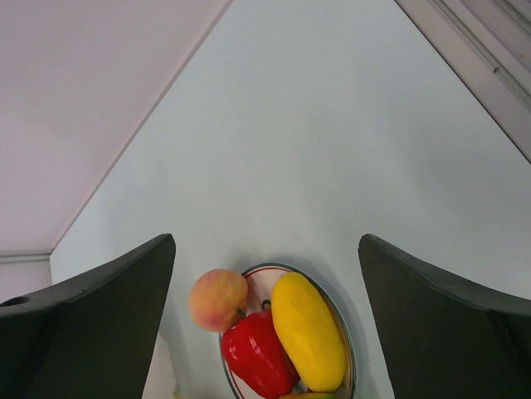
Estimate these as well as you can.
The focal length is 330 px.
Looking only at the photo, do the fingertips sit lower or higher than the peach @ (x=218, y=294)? higher
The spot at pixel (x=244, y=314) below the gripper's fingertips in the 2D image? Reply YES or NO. YES
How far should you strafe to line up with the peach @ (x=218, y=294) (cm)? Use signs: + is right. -5.6
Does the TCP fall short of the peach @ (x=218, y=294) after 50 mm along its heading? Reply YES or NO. YES
